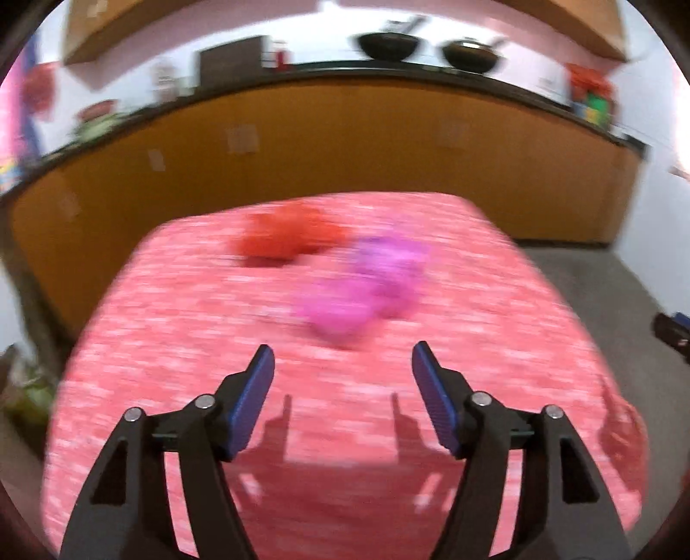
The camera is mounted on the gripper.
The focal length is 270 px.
| the crumpled red bag located at (289, 235) est. width | 58 millimeters. |
| approx. length of the crumpled red bag located at (289, 235) | 114 millimeters. |
| the crumpled red bag located at (289, 235) distance to camera | 251 millimeters. |
| the red flowered cloth depth (from camera) | 197 millimeters. |
| the crumpled pink plastic bag located at (367, 289) depth from viewpoint | 195 millimeters. |
